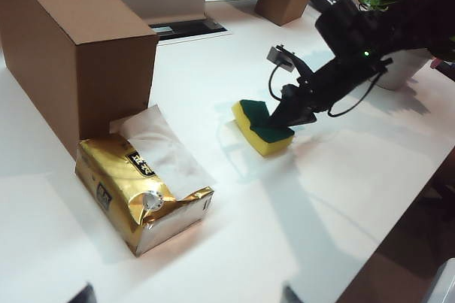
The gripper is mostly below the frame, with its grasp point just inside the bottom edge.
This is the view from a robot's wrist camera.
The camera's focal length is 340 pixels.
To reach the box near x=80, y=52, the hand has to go left.
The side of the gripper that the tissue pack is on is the left.
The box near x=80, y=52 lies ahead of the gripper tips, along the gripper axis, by 26.2 cm.
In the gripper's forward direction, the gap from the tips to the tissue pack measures 21.2 cm.
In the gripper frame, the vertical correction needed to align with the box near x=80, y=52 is 1.4 cm up.
